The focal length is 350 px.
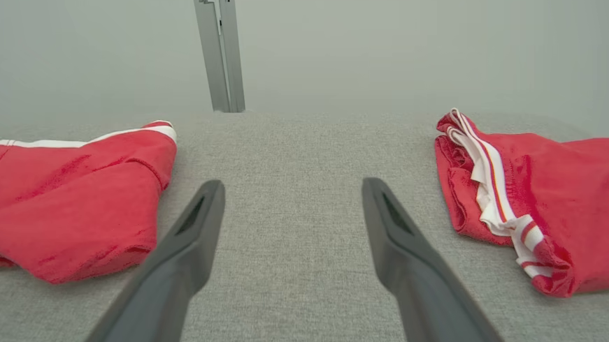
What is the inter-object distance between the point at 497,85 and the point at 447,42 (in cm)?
14.7

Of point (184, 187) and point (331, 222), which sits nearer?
point (331, 222)

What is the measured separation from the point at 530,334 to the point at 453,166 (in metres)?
0.154

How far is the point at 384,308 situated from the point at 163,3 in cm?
68.3

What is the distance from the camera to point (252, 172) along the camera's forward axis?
0.323 meters

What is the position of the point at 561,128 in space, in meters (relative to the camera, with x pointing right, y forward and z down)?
(0.308, 0.429, -0.052)

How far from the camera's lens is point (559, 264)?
217mm

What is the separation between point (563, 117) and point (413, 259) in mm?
883

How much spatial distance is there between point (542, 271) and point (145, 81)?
0.765 m

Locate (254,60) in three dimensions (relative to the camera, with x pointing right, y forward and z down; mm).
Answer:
(-104, 711, -232)

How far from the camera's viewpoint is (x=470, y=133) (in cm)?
31.9

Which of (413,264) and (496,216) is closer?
(413,264)

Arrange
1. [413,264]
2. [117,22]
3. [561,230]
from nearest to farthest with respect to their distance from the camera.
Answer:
[413,264] < [561,230] < [117,22]

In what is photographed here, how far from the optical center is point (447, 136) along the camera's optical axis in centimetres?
36.7

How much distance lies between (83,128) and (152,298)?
1.429 feet

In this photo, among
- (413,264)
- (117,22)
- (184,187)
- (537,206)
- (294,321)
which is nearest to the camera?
(413,264)

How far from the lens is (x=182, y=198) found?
290 mm

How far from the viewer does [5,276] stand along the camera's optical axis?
0.224m

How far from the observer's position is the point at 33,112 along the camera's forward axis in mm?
774

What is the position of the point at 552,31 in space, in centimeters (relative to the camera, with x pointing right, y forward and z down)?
(47.2, 67.0, -26.7)

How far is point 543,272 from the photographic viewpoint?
0.744 feet

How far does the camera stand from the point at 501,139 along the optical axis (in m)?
0.325

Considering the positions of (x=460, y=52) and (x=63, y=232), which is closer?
(x=63, y=232)
